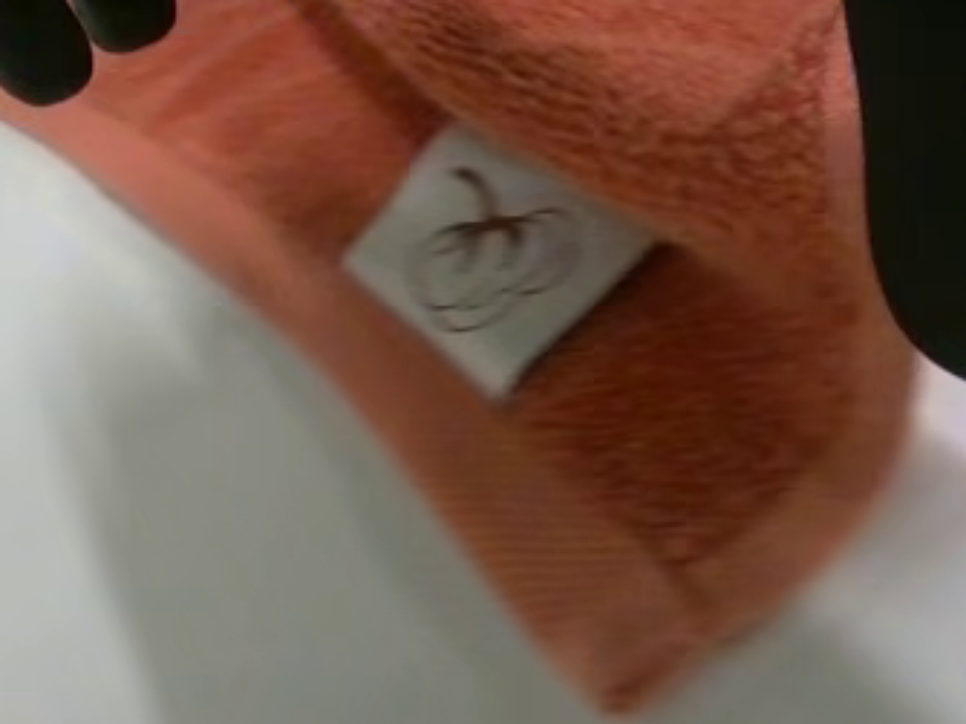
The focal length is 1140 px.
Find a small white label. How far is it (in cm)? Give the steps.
Location: (497, 258)
Edges: (422, 330), (558, 176)
Size in pixels = sqrt((558 - 422)^2 + (330 - 176)^2) = 205 px
True size: about 3.4 cm
Depth = focal length * true size / size in pixels = 1140 * 3.4 / 205 = 18.9 cm
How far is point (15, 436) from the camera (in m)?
0.22
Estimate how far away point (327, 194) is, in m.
0.22
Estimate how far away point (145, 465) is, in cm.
19.4
